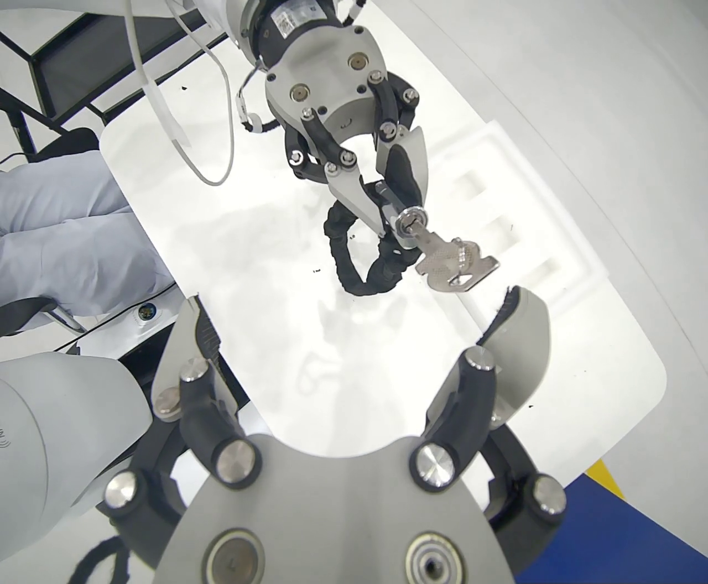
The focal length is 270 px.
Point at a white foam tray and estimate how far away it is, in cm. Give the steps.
Location: (488, 197)
Opposite edges: (443, 150), (554, 316)
Size in pixels = sqrt((554 - 443)**2 + (316 - 150)**2) = 200 px
Real size ~ 31.3 cm
Depth = focal length * real size / size in pixels = 270 * 31.3 / 200 = 42.3 cm
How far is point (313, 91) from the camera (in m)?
0.157
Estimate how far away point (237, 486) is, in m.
0.053
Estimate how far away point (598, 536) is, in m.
0.340
